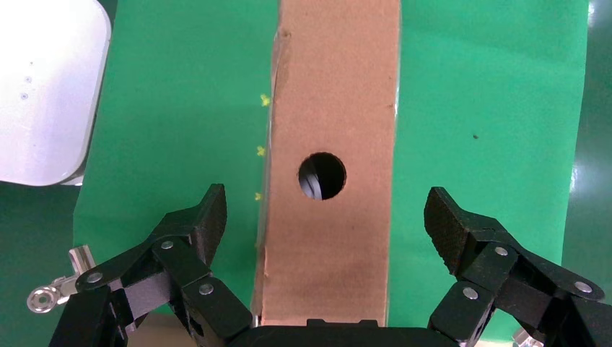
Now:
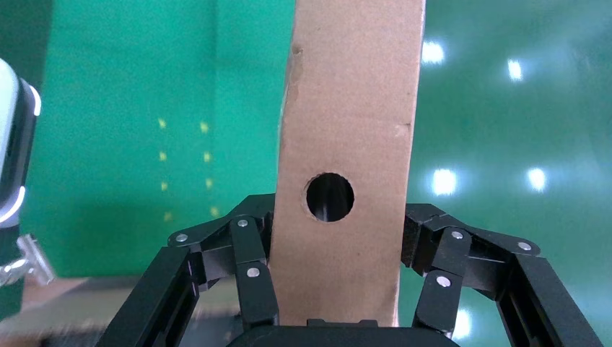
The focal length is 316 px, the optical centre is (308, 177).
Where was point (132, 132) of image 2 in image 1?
[218, 116]
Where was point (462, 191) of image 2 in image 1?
out of view
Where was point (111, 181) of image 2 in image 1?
[184, 185]
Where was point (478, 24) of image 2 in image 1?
out of view
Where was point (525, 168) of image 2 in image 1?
out of view
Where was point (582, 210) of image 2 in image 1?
out of view
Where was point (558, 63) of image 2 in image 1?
out of view
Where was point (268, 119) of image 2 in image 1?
[417, 113]
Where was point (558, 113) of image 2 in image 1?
out of view
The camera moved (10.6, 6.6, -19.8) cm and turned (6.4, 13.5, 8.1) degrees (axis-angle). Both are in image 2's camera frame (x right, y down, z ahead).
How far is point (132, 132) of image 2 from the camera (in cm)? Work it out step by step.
Same point in image 1: (218, 116)
Lens distortion: small
Without the rotation = (218, 116) rotated by (-6.4, -13.5, -8.1) degrees = (126, 168)
Parallax in y = 168 - 132 = 36 px
Pixels from centre = 168 - 177 = -9 px
Depth = (focal length * move down - pixels from centre * move ahead) / parallax = (316 * 6.6 - (-9) * (-19.8)) / 36 = (2085.6 - 178.2) / 36 = 1907.4 / 36 = 53.0 cm
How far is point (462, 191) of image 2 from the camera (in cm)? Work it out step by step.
Same point in image 1: out of view, so can't triangulate
Depth by eye ≈ 70.2 cm
